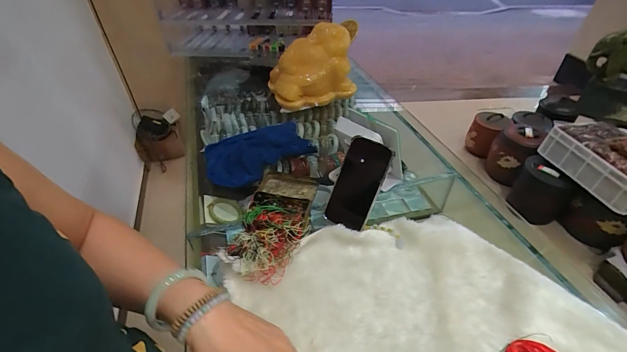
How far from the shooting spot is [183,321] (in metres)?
0.279

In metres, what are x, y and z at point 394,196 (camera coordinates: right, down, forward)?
(0.199, 0.051, 0.768)

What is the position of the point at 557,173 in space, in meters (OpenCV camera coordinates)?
(1.187, -0.011, 1.524)

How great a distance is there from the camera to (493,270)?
477mm

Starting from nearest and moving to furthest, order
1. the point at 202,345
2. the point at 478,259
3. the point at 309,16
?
1. the point at 202,345
2. the point at 478,259
3. the point at 309,16

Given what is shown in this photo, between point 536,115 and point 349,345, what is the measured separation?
2328 millimetres

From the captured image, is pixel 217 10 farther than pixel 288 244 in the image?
Yes

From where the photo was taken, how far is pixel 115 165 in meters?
1.500

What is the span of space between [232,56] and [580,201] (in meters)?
1.702

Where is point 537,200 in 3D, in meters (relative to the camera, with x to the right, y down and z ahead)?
(1.183, 0.127, 1.656)

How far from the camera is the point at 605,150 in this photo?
1.381 metres

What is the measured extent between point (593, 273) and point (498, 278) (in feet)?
4.849

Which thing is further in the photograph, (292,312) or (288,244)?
(288,244)

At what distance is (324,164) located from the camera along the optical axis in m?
0.820

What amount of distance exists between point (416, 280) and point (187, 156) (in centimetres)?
173.3

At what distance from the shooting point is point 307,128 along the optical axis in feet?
2.956

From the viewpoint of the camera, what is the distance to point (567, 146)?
148.8cm

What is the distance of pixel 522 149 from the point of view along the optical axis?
1712mm

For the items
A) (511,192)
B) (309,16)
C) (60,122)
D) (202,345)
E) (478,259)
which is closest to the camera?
(202,345)

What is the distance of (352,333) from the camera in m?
0.419

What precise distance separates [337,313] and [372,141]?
277 millimetres

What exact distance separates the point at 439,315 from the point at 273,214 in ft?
0.949

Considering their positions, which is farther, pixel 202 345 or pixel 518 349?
pixel 518 349
